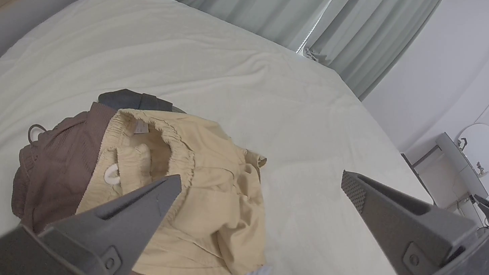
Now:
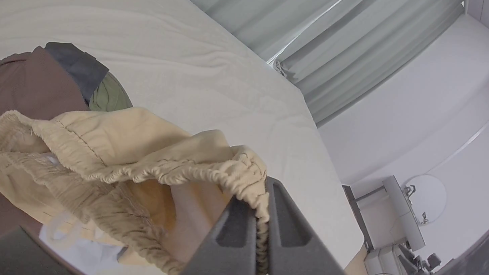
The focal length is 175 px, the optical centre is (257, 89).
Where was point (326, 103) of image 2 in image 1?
[362, 77]
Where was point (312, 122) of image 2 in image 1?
[355, 99]
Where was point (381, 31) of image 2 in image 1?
out of view
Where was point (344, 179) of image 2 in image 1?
[399, 147]
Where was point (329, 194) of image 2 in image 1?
[393, 165]
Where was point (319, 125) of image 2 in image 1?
[361, 100]
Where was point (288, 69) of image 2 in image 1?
[318, 54]
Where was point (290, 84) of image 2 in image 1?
[324, 67]
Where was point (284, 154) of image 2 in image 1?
[346, 137]
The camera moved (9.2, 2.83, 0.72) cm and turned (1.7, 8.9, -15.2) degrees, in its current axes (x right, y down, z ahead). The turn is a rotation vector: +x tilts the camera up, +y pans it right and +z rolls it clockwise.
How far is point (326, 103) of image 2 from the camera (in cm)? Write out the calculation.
In image 1: (362, 77)
Lens distortion: too large to triangulate
Estimated depth ≈ 201.1 cm
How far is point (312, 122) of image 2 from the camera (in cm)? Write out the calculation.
In image 1: (355, 99)
Lens distortion: too large to triangulate
Estimated depth ≈ 147.1 cm
